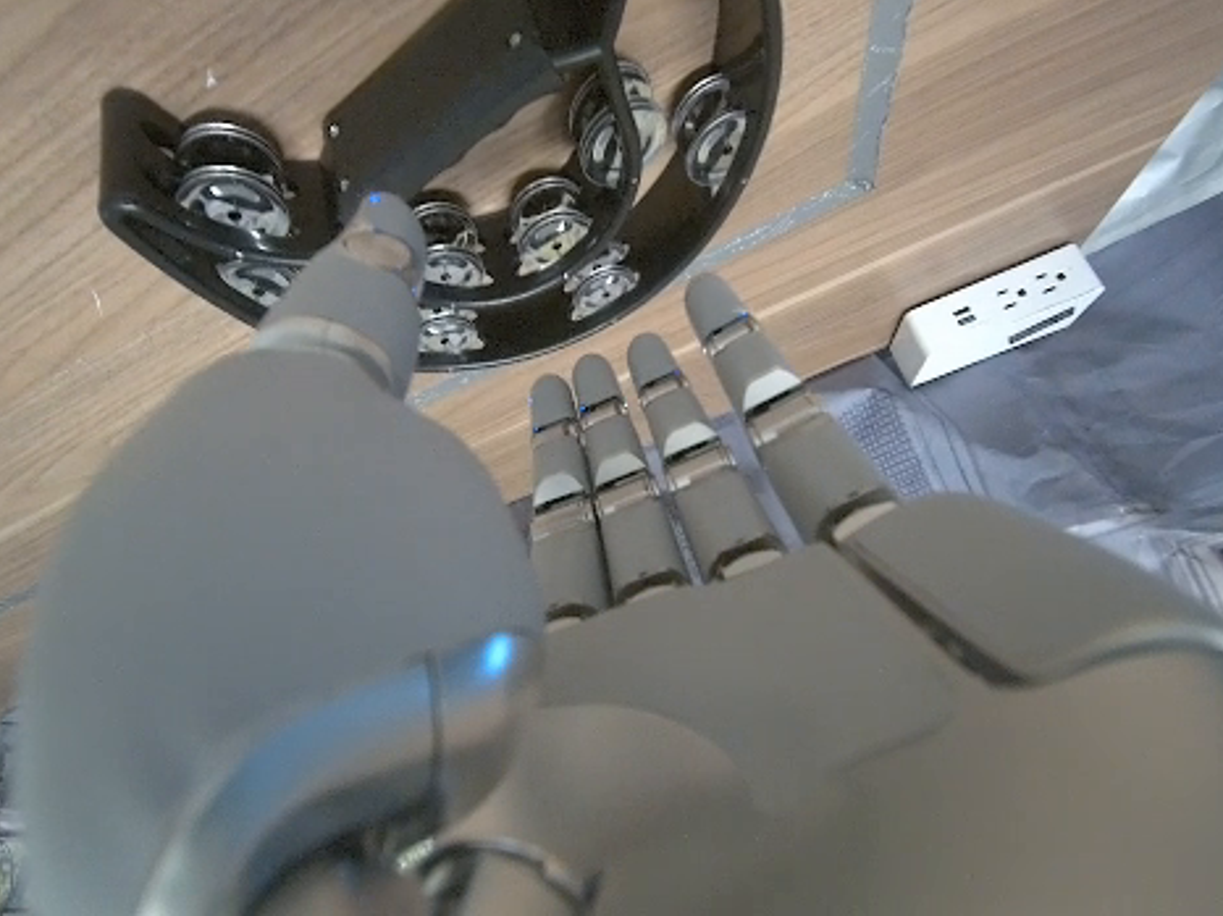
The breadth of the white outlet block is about 7 centimetres.
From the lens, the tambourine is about 25 centimetres away.
